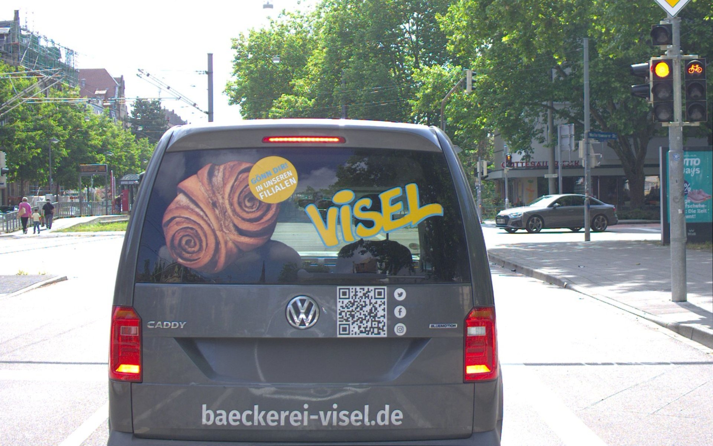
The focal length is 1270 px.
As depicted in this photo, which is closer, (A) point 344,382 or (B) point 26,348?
(A) point 344,382

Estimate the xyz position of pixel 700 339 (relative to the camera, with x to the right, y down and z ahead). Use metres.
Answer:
(3.61, 1.25, 13.24)

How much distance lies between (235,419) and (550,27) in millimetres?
38901

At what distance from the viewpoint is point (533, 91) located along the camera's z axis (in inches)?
2758

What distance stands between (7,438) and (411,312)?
390 centimetres

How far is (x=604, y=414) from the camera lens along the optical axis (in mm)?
8990

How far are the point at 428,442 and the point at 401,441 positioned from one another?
11 centimetres

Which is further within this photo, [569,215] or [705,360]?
[569,215]

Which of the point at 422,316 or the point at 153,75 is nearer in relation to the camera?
the point at 422,316

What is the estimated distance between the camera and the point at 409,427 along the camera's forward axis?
498cm

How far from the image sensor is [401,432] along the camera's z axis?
16.4 feet

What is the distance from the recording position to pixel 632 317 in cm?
1539

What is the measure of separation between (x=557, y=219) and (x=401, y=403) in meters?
41.7

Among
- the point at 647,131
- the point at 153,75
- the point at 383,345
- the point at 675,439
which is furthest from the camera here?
the point at 647,131

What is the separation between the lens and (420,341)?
16.4 ft

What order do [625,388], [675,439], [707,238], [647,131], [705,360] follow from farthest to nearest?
[647,131], [707,238], [705,360], [625,388], [675,439]

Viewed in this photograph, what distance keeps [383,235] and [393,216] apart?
8cm

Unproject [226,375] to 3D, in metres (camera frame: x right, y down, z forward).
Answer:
(-0.50, 0.62, 5.01)

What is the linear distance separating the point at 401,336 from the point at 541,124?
2990 inches

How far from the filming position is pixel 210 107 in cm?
5676

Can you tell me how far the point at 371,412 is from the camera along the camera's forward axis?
4.98m

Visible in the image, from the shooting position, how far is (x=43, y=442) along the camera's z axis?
25.6 ft

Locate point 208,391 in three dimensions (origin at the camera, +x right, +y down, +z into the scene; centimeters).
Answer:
(-57, 67, 500)
